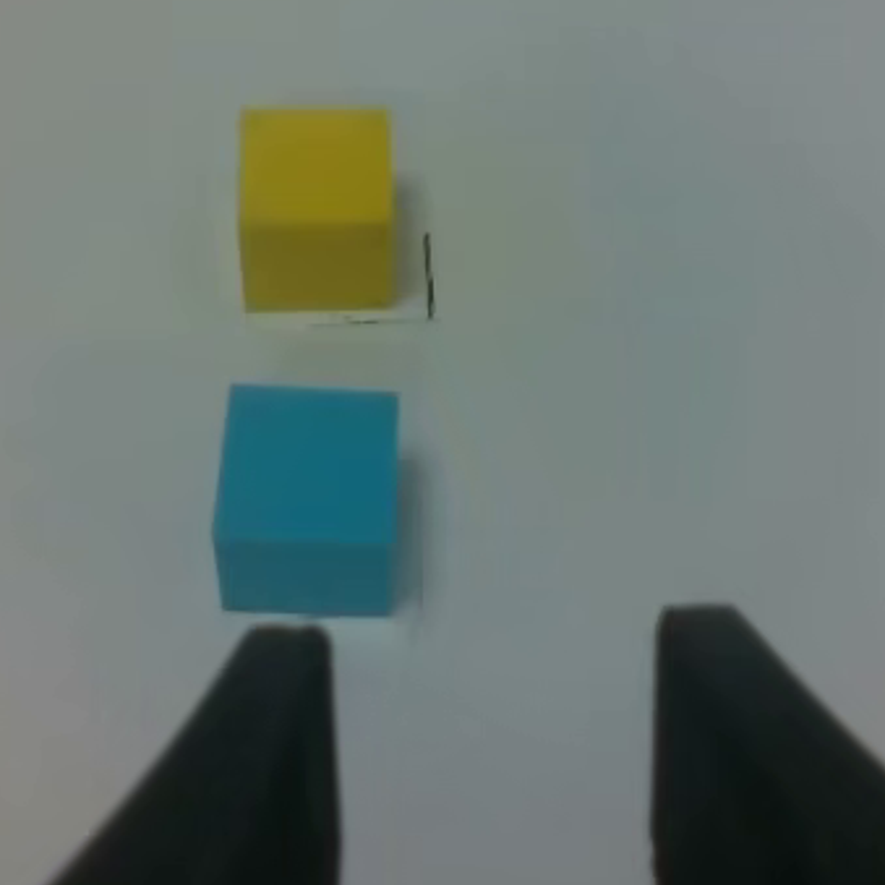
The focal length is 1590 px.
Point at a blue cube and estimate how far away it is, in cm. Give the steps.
Location: (311, 497)
Edges: (304, 617), (315, 387)
Apparent size = √((315 - 304)² + (617 - 387)²) = 230 px
Real size ≈ 5.6 cm
Distance from the camera = focal length × real size / apparent size = 1590 × 5.6 / 230 = 38.7 cm
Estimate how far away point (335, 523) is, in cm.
36.1
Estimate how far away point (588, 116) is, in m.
0.498
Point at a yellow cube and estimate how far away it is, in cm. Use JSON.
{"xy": [314, 207], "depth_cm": 41.3}
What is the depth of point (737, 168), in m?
0.488
